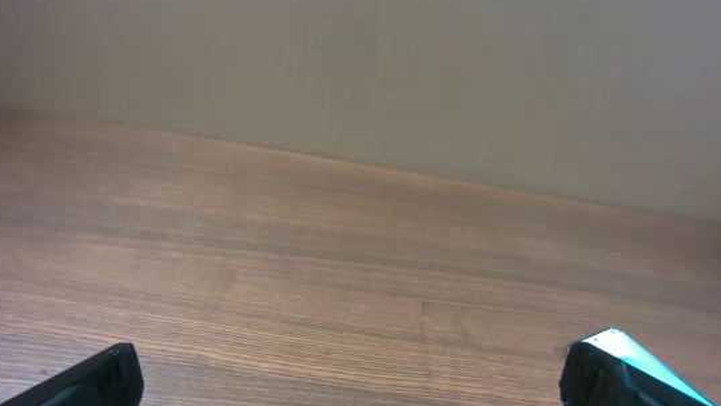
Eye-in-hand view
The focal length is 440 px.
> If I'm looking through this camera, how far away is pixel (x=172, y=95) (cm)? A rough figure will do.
59
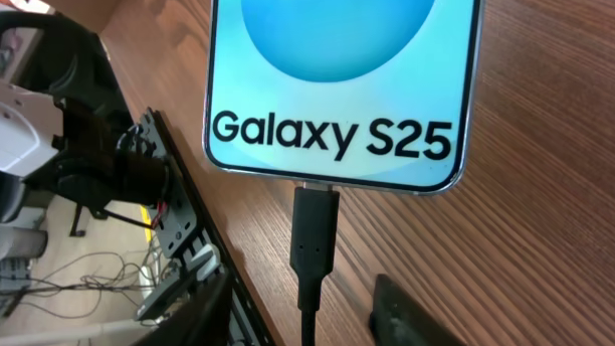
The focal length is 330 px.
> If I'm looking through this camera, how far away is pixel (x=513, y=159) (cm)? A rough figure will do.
23
